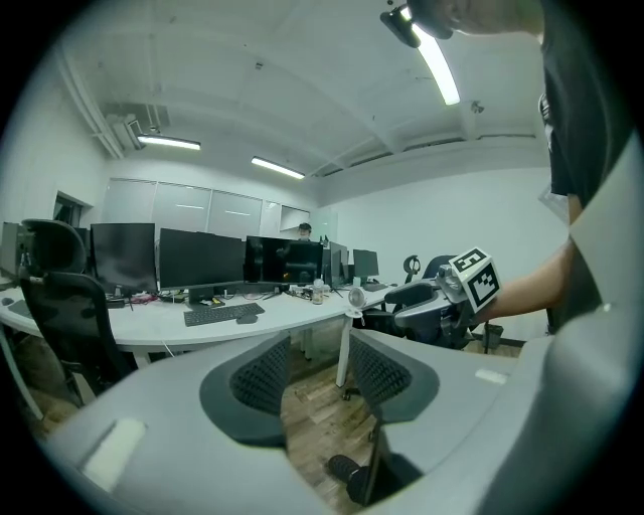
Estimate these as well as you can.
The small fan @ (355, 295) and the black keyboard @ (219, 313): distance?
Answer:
82.1 centimetres
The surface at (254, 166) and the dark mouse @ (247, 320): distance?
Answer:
383.8 centimetres
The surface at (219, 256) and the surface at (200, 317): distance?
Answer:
41.2 centimetres
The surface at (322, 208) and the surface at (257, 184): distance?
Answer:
189.8 centimetres
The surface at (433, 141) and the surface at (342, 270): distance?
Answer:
317.0 centimetres
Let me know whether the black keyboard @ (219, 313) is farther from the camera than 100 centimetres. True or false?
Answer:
false
